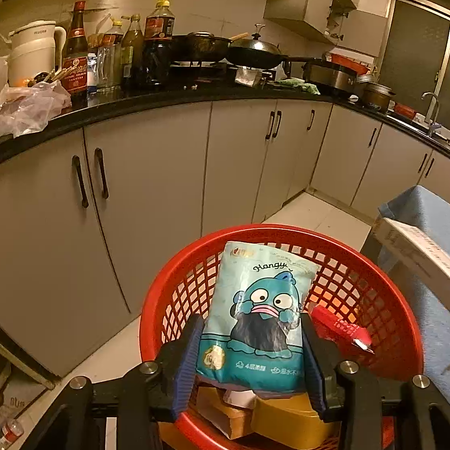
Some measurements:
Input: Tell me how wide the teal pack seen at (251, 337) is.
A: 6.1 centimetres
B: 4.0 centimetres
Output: B
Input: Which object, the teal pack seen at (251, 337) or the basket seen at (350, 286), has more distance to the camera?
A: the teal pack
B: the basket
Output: B
